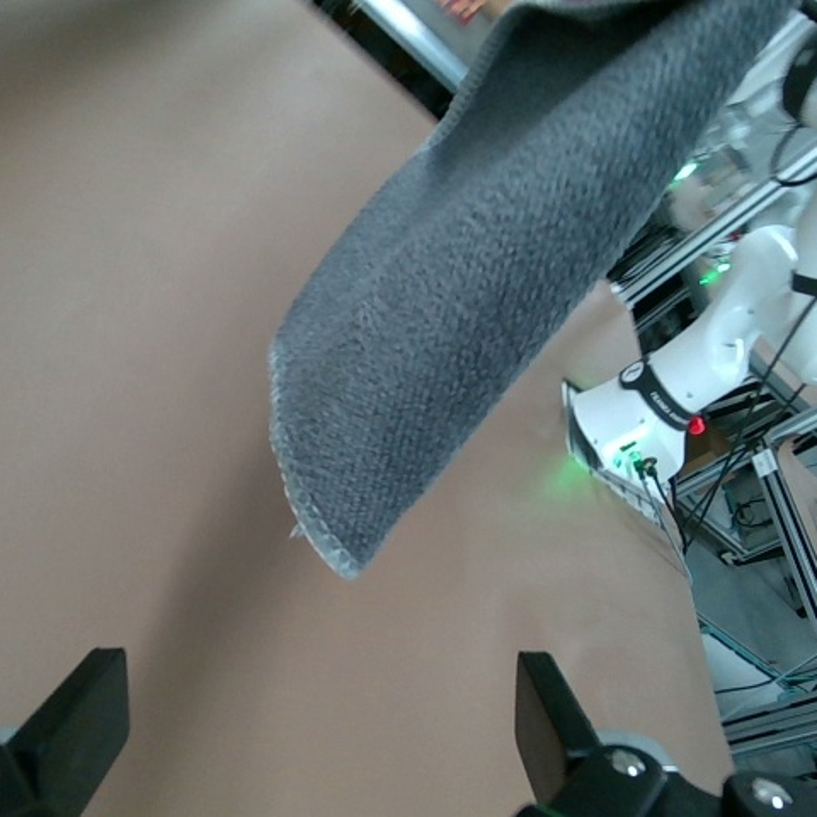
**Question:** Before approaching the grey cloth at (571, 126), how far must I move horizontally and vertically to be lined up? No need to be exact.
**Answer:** Right 0.05 m / up 0.12 m

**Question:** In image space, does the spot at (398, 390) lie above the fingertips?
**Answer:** Yes

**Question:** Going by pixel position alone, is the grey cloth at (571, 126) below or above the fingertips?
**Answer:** Above

